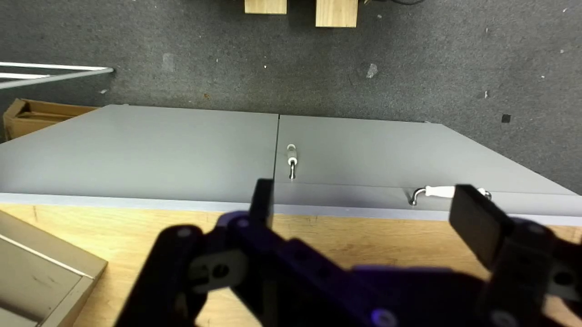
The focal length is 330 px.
(1) Depth of the spot at x=36, y=36 from the viewer?
a) 1181 millimetres b) 1972 millimetres c) 707 millimetres d) 3294 millimetres
Solution: a
(2) In this picture, how far from the camera is the spot at x=398, y=165?
a) 328 millimetres b) 165 millimetres c) 650 millimetres
Solution: c
(3) For my depth test, please say which of the spot at x=250, y=75 and the spot at x=69, y=141 is the farther object.
a) the spot at x=250, y=75 b) the spot at x=69, y=141
Solution: a
(4) between the spot at x=504, y=193 and the spot at x=464, y=82 which is further from camera
a) the spot at x=504, y=193 b) the spot at x=464, y=82
Solution: b
(5) Checking: how far is the spot at x=552, y=27 from my camera right now?
a) 622 millimetres b) 1178 millimetres c) 2229 millimetres
Solution: b
(6) Length of the straight line joining the spot at x=69, y=141 and the spot at x=250, y=75?
a) 1119 millimetres b) 701 millimetres
Solution: b
